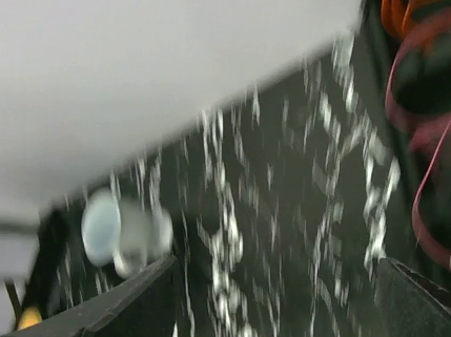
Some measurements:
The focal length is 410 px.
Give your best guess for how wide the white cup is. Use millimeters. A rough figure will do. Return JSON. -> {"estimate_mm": 120}
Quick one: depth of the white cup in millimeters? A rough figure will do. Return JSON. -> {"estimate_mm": 529}
